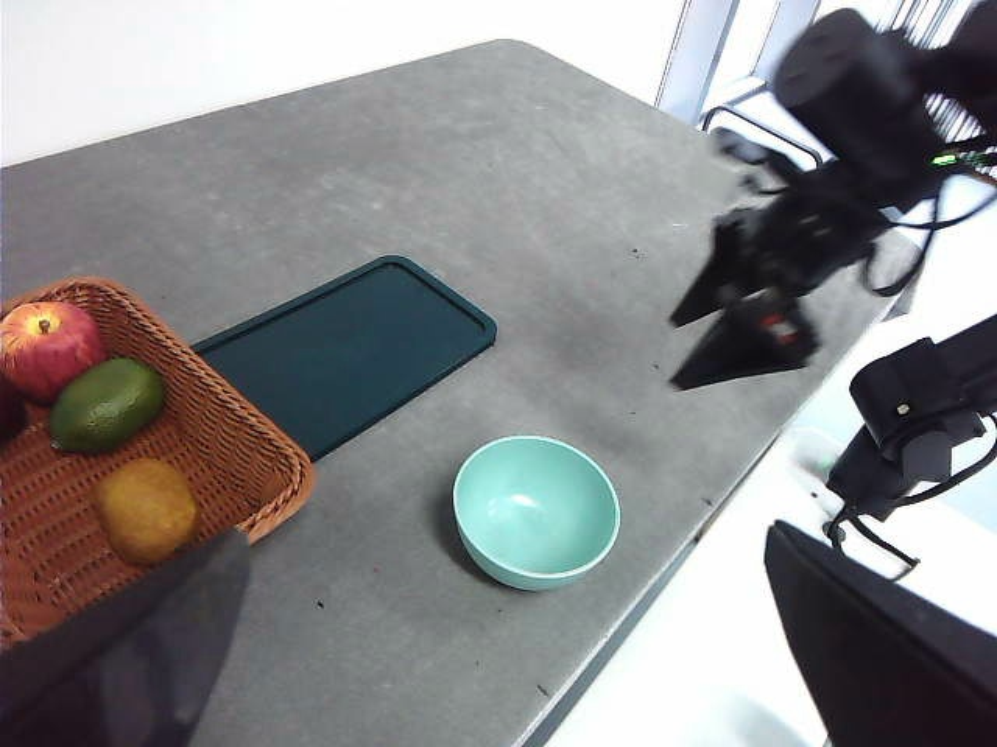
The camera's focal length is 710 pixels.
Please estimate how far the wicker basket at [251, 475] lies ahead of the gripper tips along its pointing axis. 345 millimetres
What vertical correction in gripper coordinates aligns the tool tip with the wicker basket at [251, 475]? down: 175 millimetres
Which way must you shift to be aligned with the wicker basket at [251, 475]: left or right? left
